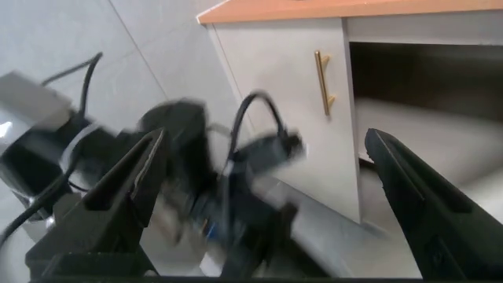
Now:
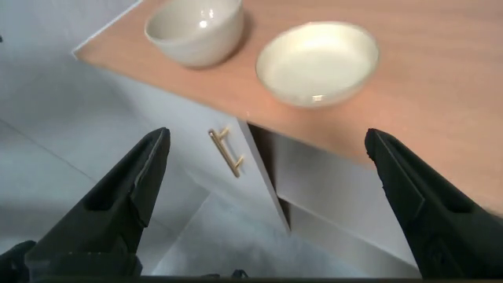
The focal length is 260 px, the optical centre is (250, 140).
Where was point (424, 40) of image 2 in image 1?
out of view
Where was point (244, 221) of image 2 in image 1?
[307, 212]
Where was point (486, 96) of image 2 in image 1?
out of view
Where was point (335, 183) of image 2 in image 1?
[421, 144]
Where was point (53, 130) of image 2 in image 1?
[171, 79]
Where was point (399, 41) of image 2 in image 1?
out of view
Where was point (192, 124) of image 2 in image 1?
[292, 67]
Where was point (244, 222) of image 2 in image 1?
[308, 214]
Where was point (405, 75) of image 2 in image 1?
out of view
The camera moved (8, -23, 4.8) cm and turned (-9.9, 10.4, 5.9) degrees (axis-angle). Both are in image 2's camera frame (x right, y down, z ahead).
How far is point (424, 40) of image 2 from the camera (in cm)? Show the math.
Same point in image 1: out of view, so can't triangulate
Depth by eye ~ 29.4 cm
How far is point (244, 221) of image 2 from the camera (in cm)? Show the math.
Same point in image 1: (307, 212)
Lens distortion: small
Corrected for the turn = (307, 212) rotated by (9.9, -10.4, -5.9) degrees = (262, 161)
Shift in y = 161 - 221 = -60 px
Pixels from centre = 161 - 140 = 21 px
Depth = (focal length * move down - pixels from centre * move ahead) / shift = (260 * (-23) - 21 * 4.8) / (-60) = (-5980 - 100.8) / (-60) = -6080.8 / (-60) = 101.3 cm
